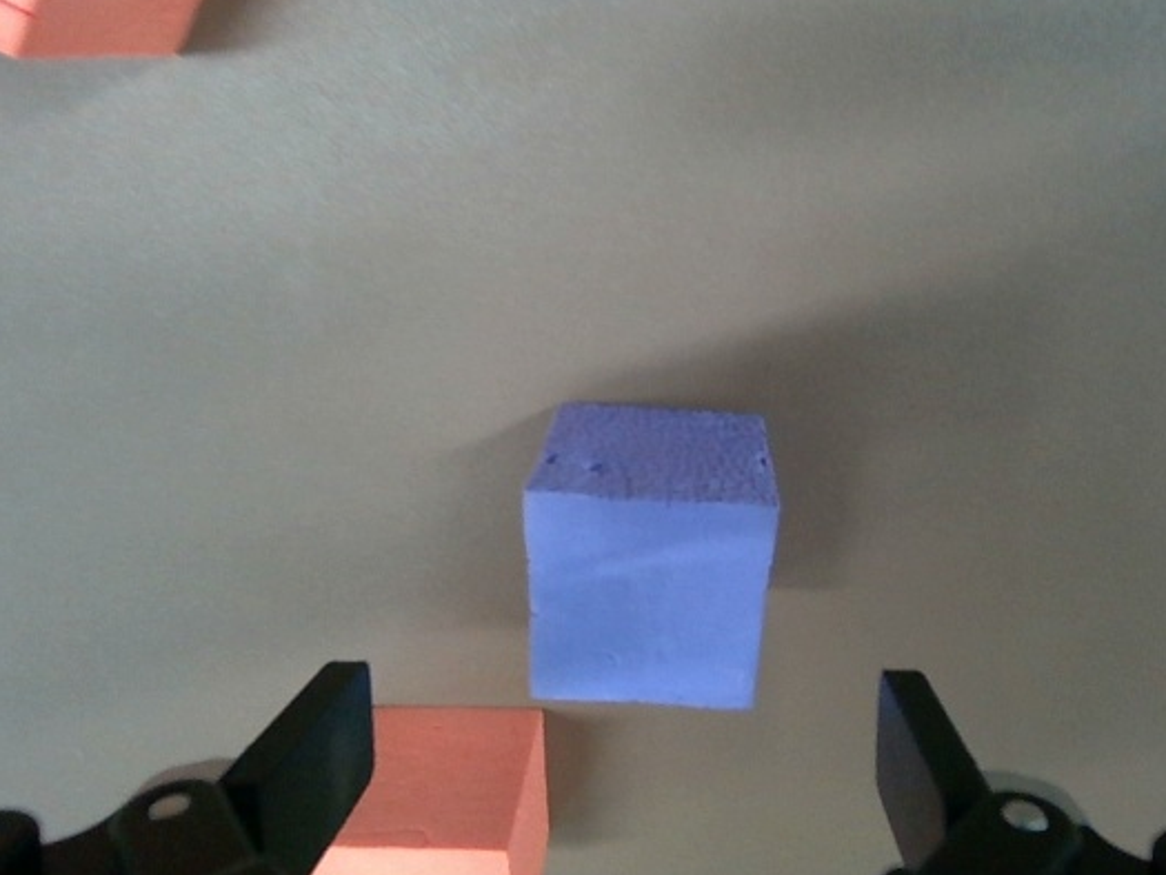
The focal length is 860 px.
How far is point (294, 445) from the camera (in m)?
0.264
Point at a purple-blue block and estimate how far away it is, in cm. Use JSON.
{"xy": [651, 503], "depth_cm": 20.5}
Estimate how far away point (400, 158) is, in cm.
23.3
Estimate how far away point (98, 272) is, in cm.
24.6
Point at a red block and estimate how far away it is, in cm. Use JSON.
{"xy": [447, 829], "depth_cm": 25.5}
